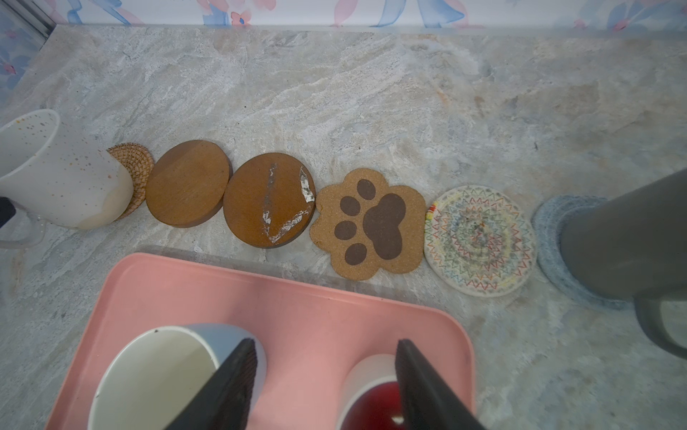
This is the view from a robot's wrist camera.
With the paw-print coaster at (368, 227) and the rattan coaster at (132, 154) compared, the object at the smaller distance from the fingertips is the paw-print coaster.
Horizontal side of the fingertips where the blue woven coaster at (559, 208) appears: right
